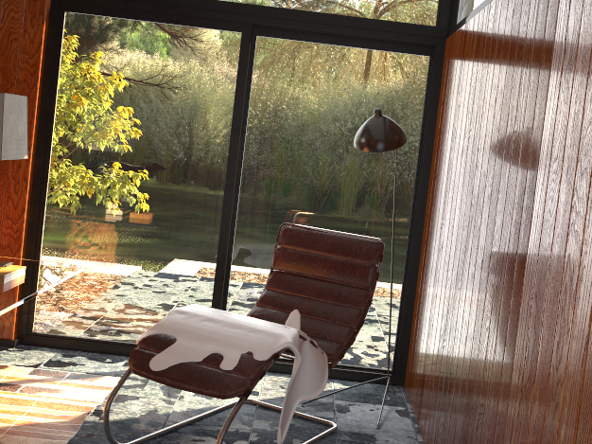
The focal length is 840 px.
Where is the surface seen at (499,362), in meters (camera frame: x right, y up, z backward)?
(0.63, -0.43, -2.59)

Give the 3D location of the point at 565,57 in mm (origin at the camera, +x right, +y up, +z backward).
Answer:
(723, 442, -2206)

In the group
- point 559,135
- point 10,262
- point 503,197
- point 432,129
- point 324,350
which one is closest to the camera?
point 559,135

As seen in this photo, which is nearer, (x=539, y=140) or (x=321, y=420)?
(x=539, y=140)

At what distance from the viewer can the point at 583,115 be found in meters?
1.99

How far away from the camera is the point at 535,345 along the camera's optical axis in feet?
7.26

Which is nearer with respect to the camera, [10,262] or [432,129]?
[10,262]

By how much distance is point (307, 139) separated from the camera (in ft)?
15.5

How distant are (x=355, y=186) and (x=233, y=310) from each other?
99 centimetres

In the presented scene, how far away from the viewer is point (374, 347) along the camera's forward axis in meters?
4.82

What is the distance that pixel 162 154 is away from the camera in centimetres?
470

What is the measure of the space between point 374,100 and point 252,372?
2037 millimetres

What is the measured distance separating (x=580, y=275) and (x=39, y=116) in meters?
3.54

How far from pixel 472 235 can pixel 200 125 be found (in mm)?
1978

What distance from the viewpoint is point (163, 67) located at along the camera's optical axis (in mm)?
4658

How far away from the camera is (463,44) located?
3944 mm

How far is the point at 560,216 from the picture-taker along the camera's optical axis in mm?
2106

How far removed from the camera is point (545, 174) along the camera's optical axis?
229 cm

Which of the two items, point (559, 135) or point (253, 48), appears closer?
point (559, 135)

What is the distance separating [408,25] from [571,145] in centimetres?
267

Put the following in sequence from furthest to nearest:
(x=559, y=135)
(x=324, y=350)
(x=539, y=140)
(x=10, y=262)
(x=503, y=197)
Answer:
(x=324, y=350) → (x=10, y=262) → (x=503, y=197) → (x=539, y=140) → (x=559, y=135)

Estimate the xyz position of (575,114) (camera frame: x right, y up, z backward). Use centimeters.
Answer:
(70, 27, -206)

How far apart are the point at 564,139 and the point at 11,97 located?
2399mm
